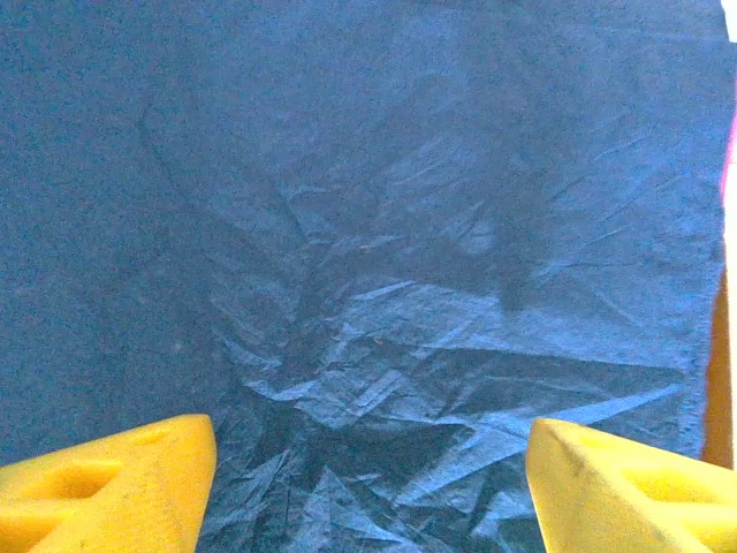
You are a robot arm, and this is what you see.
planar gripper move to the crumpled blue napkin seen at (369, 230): 1 mm to the left; 33 mm up
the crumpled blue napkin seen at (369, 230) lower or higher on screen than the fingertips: higher
